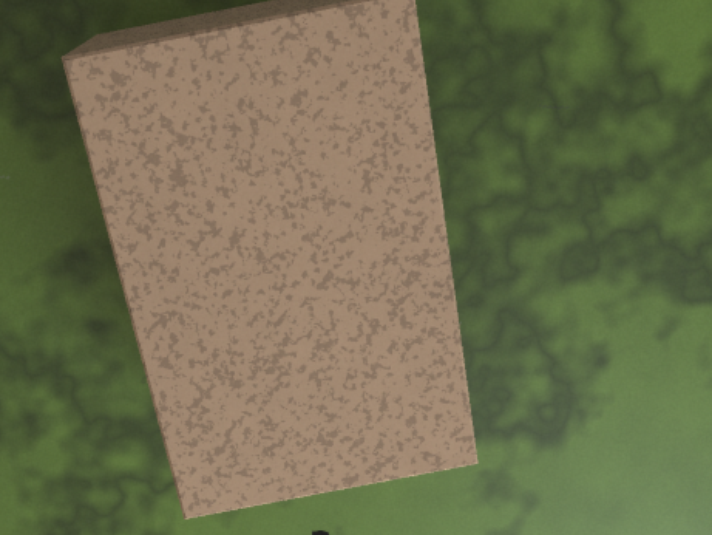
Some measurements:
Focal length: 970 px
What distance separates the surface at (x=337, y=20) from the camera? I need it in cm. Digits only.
21.5

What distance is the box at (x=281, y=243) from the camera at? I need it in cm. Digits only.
23.0

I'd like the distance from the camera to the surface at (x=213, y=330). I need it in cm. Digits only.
23.5

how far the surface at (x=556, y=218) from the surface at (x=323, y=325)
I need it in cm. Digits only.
9.5

